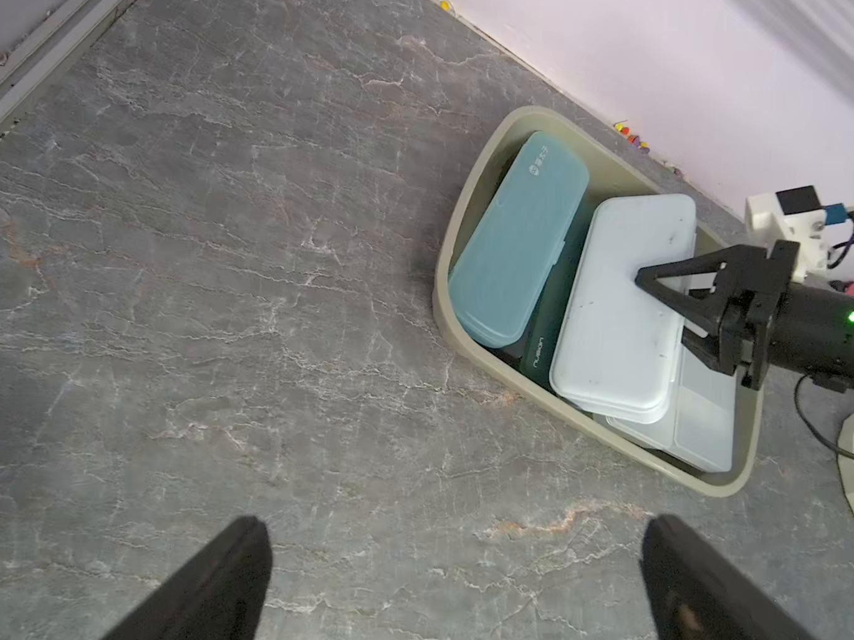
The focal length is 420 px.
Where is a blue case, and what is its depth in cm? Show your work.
Pixel: (508, 257)
Opposite edges: (478, 222), (557, 258)
Size in pixels = sqrt((557 - 478)^2 + (258 - 222)^2) = 87 px
True size: about 8.0 cm
Distance = focal length * true size / size in pixels = 420 * 8.0 / 87 = 38.6 cm
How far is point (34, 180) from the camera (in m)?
0.290
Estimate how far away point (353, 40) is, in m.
0.424
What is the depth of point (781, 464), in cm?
49.5
